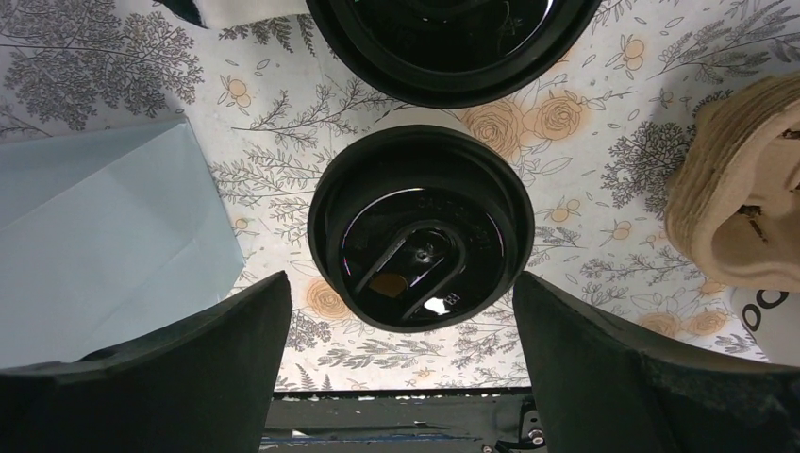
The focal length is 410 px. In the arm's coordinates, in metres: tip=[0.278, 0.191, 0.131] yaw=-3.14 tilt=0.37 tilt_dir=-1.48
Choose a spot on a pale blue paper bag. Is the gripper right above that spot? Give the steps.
Pale blue paper bag: at (121, 254)
Where the gripper would land: (402, 268)
Gap right in the image ≈ -0.130 m
Gap up in the image ≈ -0.011 m, ignoring height (the point only appears above the landing spot because of the viewpoint)
Image right, in the arm's axes = (cos(yaw), sin(yaw)) = (cos(-3.14), sin(-3.14)) = (-1.000, -0.002)
Image up, in the arm's axes = (-sin(yaw), cos(yaw)) = (0.002, -1.000)
Move = gap right × image right + gap up × image up = -0.130 × (-1.000, -0.002) + (-0.011) × (0.002, -1.000) = (0.130, 0.011) m
New position = tip + move = (0.278, 0.191) + (0.130, 0.011) = (0.408, 0.202) m
Distance to move = √(0.130² + 0.011²) = 0.130 m
Lined up (within 0.02 m)? 0.130 ≥ 0.02, so no
